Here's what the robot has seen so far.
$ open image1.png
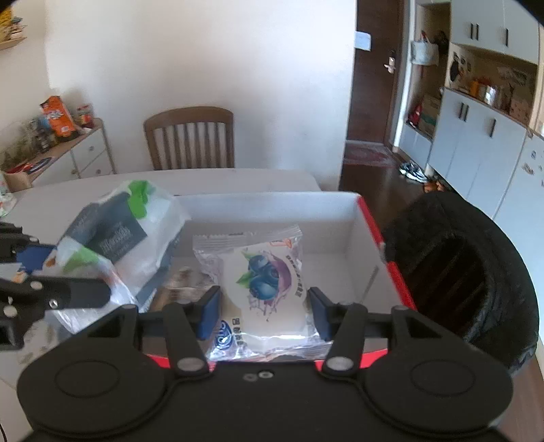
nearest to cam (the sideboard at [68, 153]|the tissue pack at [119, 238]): The tissue pack
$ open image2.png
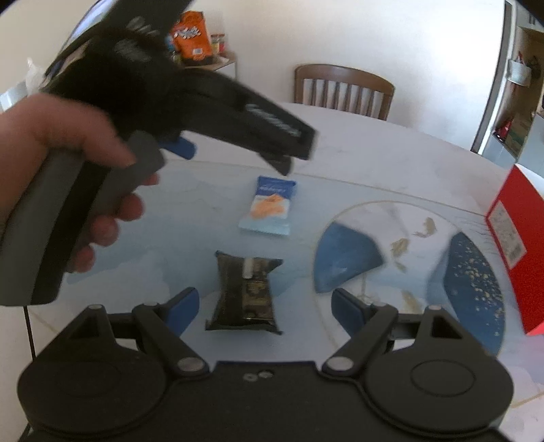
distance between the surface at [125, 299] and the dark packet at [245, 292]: 0.116 metres
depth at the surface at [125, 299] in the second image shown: 0.201 metres
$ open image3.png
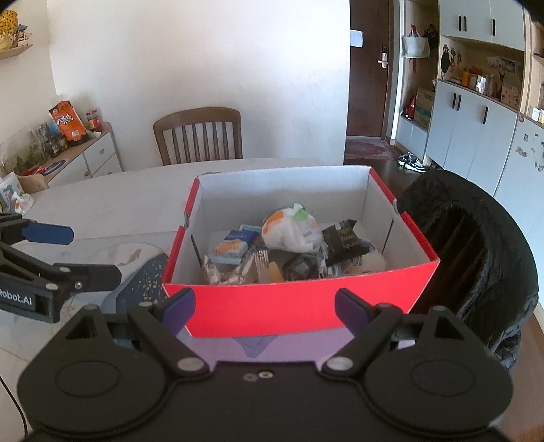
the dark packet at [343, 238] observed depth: 0.301 metres
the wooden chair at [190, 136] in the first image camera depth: 1.156 metres
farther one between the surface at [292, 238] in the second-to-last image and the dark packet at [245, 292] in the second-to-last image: The surface at [292, 238] in the second-to-last image
